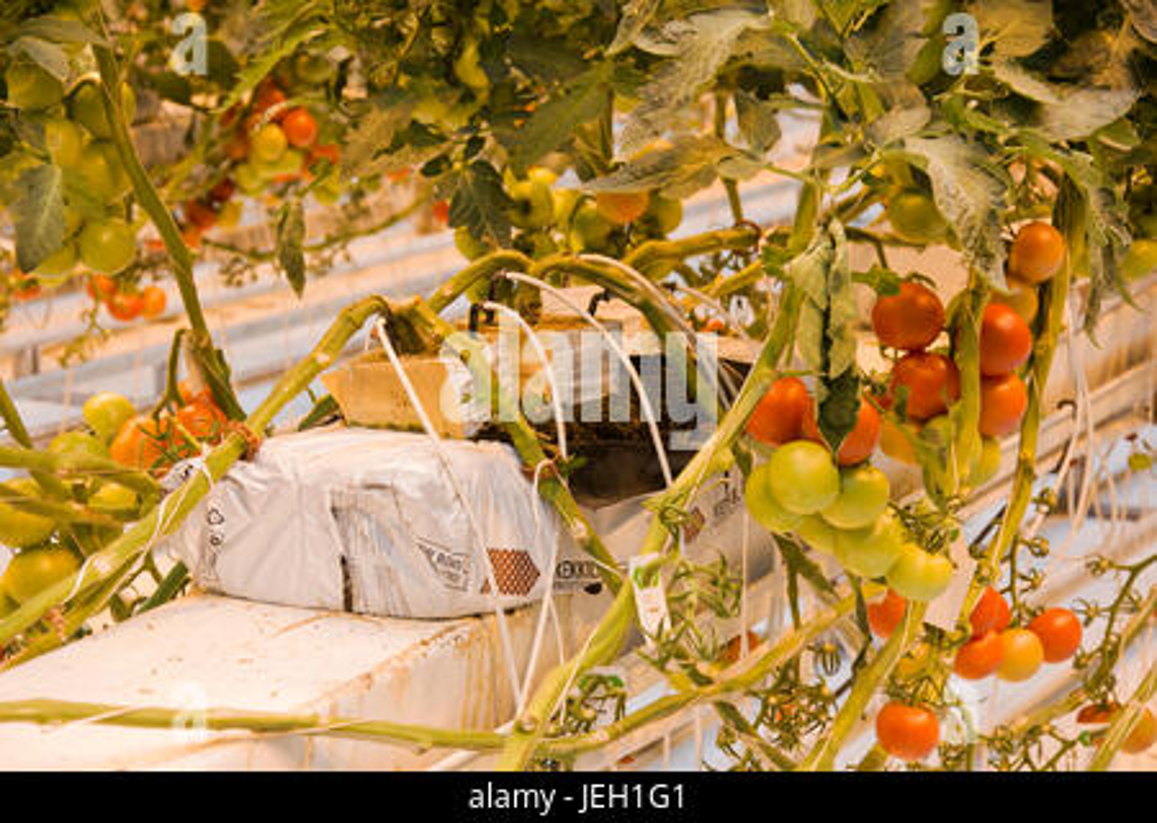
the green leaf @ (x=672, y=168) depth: 1.8 meters.
